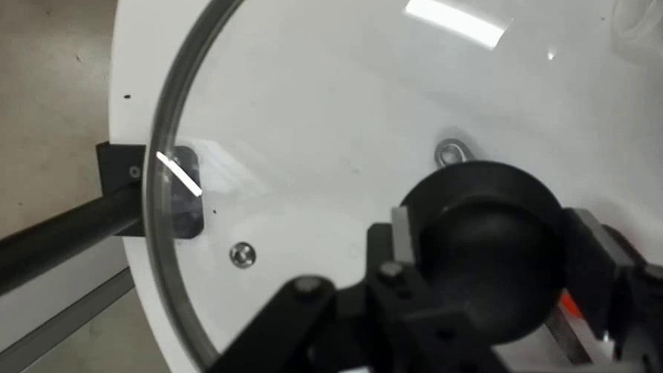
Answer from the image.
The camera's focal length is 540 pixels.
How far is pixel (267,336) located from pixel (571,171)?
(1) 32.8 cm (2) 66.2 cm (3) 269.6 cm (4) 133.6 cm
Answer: 1
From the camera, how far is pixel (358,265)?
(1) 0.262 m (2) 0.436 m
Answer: 2
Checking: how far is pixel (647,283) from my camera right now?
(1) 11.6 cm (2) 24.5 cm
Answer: 1
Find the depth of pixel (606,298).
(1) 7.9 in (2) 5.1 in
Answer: 2
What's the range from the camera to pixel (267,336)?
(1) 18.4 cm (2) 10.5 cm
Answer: 2
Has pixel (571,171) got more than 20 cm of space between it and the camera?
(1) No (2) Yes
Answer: 2
